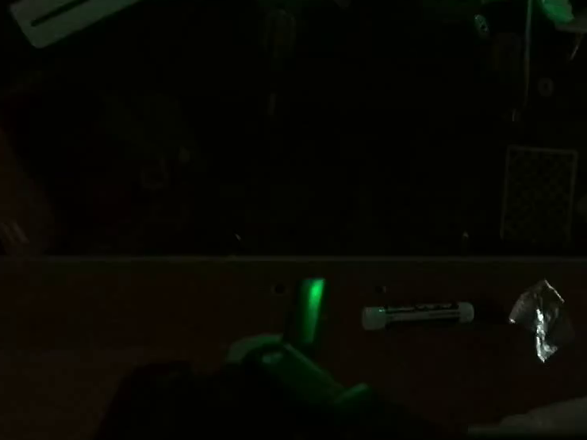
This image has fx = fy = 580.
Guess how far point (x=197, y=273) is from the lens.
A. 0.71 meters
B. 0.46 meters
B.
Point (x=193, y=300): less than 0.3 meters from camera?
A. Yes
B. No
B.
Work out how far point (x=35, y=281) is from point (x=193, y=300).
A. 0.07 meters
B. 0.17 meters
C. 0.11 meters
C.
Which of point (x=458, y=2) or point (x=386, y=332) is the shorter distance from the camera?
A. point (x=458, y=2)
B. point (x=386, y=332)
B.
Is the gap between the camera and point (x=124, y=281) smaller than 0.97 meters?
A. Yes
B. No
A.
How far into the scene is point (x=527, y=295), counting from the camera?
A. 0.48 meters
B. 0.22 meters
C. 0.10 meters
A.
